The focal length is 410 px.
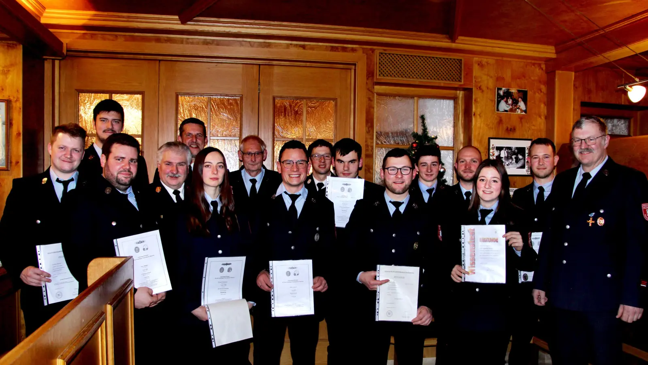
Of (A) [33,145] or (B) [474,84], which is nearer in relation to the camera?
(A) [33,145]

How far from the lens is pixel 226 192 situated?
252cm

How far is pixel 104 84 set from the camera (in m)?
4.62

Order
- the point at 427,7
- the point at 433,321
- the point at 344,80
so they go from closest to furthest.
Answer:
1. the point at 433,321
2. the point at 427,7
3. the point at 344,80

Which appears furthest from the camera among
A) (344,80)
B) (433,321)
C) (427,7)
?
(344,80)

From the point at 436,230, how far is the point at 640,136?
4.13 meters

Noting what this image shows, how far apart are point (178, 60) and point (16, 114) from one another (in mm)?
1665

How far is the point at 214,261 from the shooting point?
2254 millimetres

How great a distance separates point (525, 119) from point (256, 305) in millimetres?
4501

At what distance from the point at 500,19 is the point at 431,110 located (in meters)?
1.37

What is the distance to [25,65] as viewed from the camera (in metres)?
4.11

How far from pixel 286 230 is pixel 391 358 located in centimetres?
182

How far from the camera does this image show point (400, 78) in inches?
198

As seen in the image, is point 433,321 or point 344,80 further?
point 344,80

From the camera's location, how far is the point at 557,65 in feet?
17.6

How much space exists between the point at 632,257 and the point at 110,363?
2519 mm

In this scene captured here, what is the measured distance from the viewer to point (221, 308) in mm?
2234

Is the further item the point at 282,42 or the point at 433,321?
the point at 282,42

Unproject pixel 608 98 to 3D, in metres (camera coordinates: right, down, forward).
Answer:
(4.53, -1.34, 6.56)

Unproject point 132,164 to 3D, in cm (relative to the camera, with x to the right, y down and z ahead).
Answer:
(-110, -10, 236)

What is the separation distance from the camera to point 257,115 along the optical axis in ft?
15.9

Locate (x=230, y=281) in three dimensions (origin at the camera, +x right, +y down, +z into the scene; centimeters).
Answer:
(-53, 56, 232)

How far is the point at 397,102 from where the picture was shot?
5.33 metres
